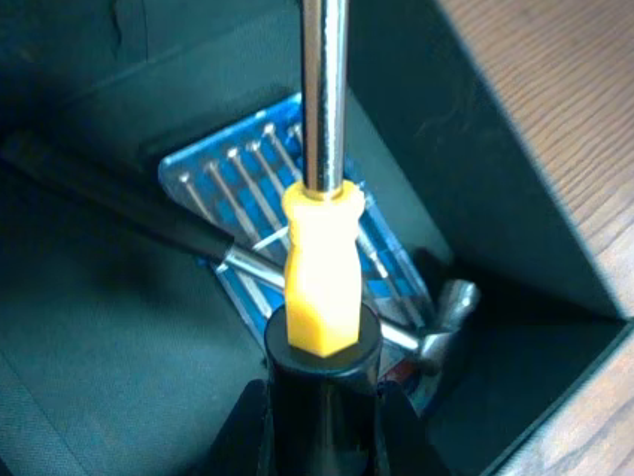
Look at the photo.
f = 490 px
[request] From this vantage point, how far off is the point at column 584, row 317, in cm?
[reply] 17.2 centimetres.
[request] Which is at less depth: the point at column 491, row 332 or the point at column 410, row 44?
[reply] The point at column 410, row 44.
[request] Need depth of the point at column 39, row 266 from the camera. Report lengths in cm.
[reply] 17.8 centimetres.
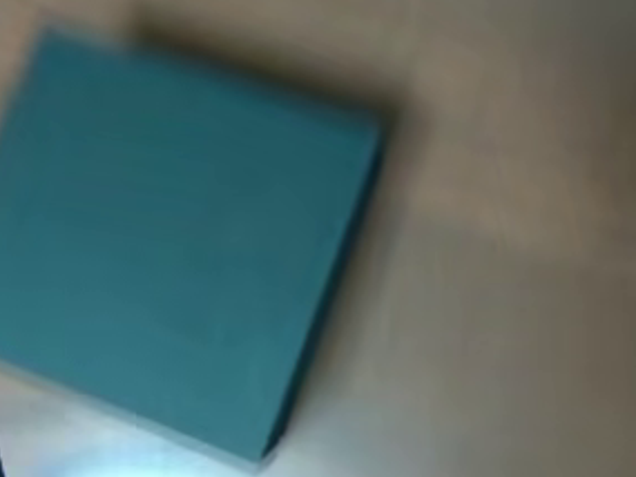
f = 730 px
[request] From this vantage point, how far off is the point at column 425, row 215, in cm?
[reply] 45.0 centimetres.
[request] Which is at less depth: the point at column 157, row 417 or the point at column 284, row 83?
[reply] The point at column 157, row 417.
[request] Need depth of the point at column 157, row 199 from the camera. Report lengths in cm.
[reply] 38.2 centimetres.
